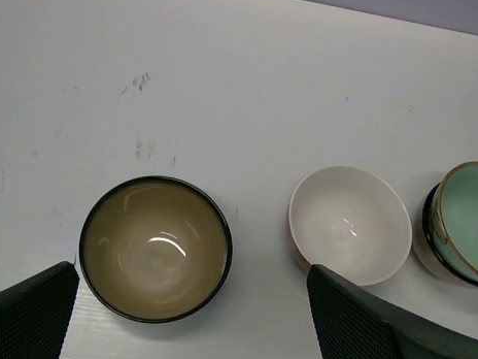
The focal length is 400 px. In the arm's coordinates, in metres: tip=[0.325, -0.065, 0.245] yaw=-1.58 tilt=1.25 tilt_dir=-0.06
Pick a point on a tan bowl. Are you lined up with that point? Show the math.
Tan bowl: at (157, 247)
Where the gripper would land if lowered vertically: (167, 325)
Gap right in the image ≈ -0.011 m
Gap up in the image ≈ 0.077 m
Image right, in the arm's axes = (cos(yaw), sin(yaw)) = (cos(-1.58), sin(-1.58)) = (-0.009, -1.000)
Image up, in the arm's axes = (-sin(yaw), cos(yaw)) = (1.000, -0.009)
Move = gap right × image right + gap up × image up = -0.011 × (-0.009, -1.000) + 0.077 × (1.000, -0.009) = (0.077, 0.010) m
Goal = tip + move = (0.325, -0.065) + (0.077, 0.010) = (0.402, -0.055) m
Distance to move = √(0.077² + 0.010²) = 0.078 m
Lined up (within 0.02 m)? 0.078 ≥ 0.02, so no
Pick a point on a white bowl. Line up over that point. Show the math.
White bowl: at (348, 221)
Where the gripper would land if lowered vertically: (167, 325)
Gap right in the image ≈ 0.181 m
Gap up in the image ≈ 0.114 m
Image right, in the arm's axes = (cos(yaw), sin(yaw)) = (cos(-1.58), sin(-1.58)) = (-0.009, -1.000)
Image up, in the arm's axes = (-sin(yaw), cos(yaw)) = (1.000, -0.009)
Move = gap right × image right + gap up × image up = 0.181 × (-0.009, -1.000) + 0.114 × (1.000, -0.009) = (0.112, -0.182) m
Goal = tip + move = (0.325, -0.065) + (0.112, -0.182) = (0.437, -0.247) m
Distance to move = √(0.112² + (-0.182)²) = 0.214 m
Lined up before the move (within 0.02 m)? 0.214 ≥ 0.02, so no
